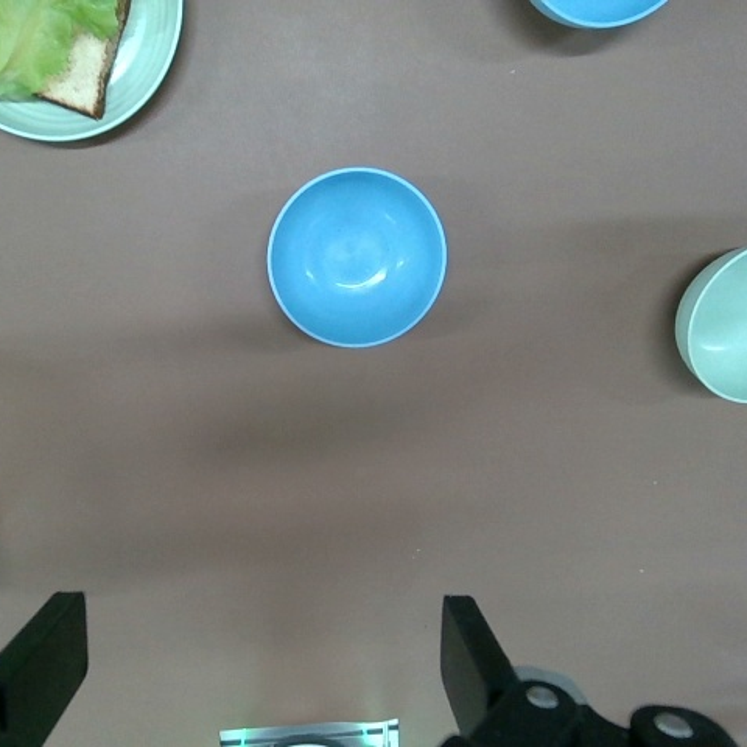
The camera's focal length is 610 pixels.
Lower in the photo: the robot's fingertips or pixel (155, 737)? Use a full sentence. In the photo, pixel (155, 737) appears lower than the robot's fingertips.
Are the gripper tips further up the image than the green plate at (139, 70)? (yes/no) No.
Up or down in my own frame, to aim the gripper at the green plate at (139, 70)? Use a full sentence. To aim directly at the green plate at (139, 70), the end effector must shift, in its own frame, up.
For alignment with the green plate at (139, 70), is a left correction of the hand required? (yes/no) Yes
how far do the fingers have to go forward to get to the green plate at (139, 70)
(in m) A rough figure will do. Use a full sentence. Ignoring sideways offset, the green plate at (139, 70) is ahead of the fingertips along the tool axis by 0.31 m.
